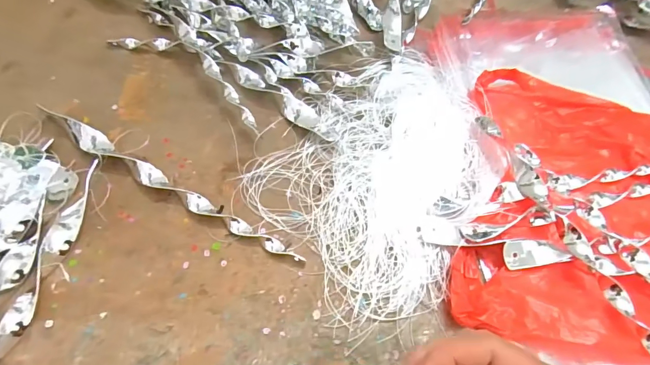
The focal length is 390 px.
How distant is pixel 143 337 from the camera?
302 mm

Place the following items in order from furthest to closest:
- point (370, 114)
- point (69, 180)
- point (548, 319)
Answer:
point (370, 114), point (69, 180), point (548, 319)

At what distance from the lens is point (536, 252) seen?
34.7 centimetres

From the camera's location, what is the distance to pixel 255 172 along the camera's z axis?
0.383 meters

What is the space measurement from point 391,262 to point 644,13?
55.1 centimetres

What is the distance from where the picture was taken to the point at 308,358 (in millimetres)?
306

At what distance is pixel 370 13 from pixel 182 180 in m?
0.322

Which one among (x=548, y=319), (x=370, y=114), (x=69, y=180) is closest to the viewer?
(x=548, y=319)

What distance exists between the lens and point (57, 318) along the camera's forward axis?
0.306m

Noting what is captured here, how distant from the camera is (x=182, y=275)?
331mm

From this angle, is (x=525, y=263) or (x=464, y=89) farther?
(x=464, y=89)

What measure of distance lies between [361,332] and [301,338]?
0.158 feet

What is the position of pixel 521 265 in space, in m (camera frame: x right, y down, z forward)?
(0.171, 0.072, 0.343)

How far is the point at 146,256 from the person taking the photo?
335 millimetres

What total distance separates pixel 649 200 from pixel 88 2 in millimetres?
669

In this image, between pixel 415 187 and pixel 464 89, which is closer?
pixel 415 187

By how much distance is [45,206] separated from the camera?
0.326 m

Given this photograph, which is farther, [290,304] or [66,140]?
[66,140]

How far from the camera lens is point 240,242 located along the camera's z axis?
348 mm

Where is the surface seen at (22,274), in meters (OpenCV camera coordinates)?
(-0.235, 0.072, 0.307)

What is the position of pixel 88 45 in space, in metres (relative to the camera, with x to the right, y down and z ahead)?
(-0.271, -0.157, 0.452)

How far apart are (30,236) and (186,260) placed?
0.399 feet

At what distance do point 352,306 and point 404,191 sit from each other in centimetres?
12.1
